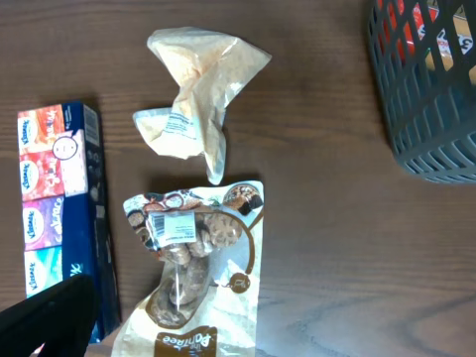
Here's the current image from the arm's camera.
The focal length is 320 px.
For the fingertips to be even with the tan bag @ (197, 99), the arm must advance 28.7cm.
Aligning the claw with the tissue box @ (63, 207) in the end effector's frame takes 19.8cm left and 10.7cm down.
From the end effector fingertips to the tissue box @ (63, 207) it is 31.7cm.
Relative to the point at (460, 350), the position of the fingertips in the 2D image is higher.
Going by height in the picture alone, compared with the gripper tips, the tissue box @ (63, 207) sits higher.
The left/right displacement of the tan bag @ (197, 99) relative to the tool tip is 5.6cm left.
